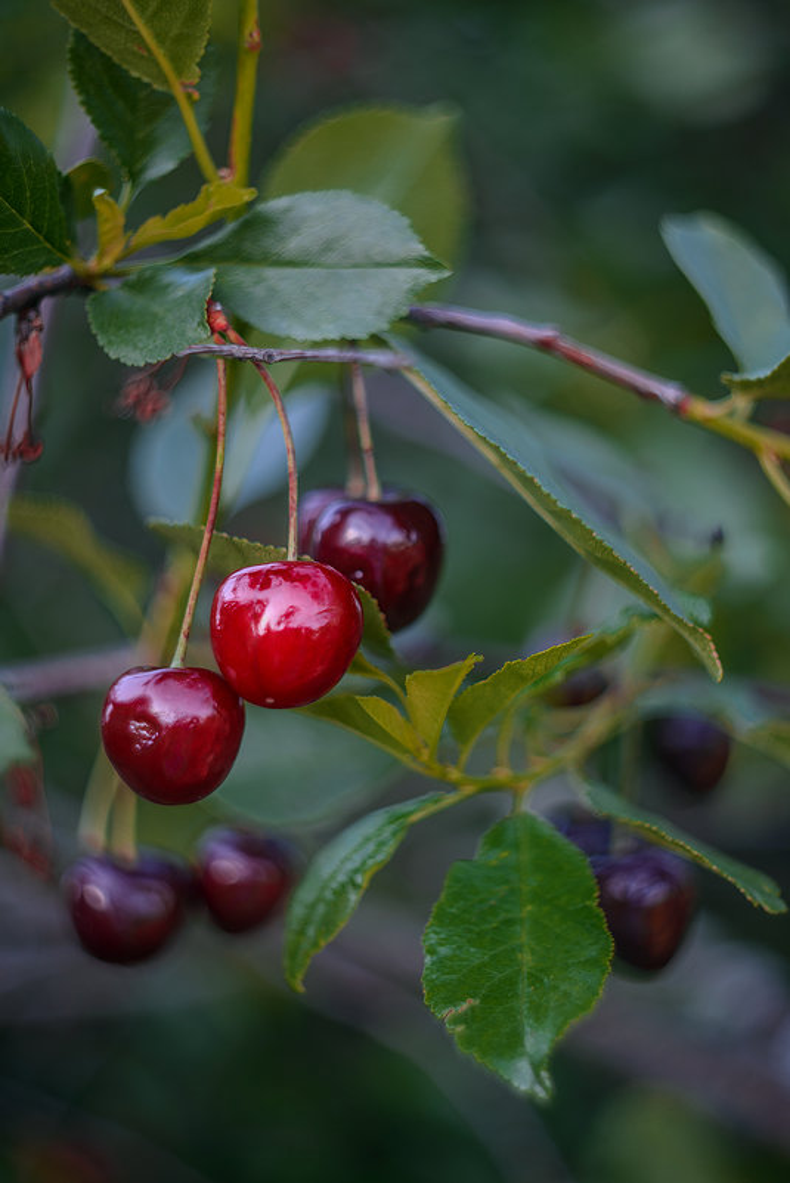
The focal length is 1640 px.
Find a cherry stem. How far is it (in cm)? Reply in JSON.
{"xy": [211, 511], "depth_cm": 21.9}
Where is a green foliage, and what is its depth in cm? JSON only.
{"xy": [516, 950], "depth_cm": 21.7}
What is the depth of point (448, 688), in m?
0.228
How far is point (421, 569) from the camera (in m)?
0.241
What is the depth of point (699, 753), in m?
0.326
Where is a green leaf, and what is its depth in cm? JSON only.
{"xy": [557, 498], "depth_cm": 21.2}
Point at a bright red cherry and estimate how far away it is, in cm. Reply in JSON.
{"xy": [285, 631], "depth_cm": 20.6}
